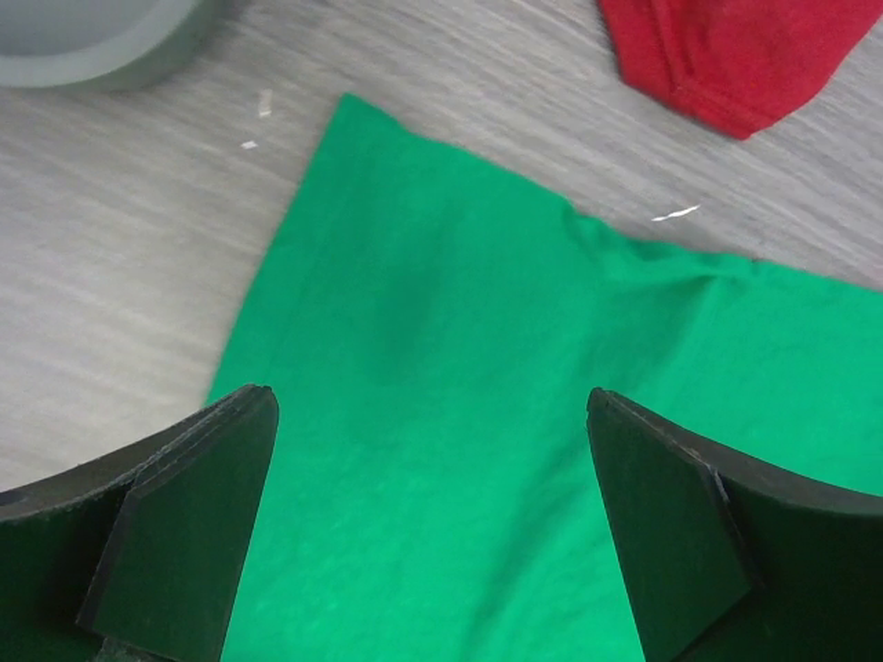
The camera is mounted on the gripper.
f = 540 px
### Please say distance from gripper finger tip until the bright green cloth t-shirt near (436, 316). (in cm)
Approximately 8.9 centimetres.

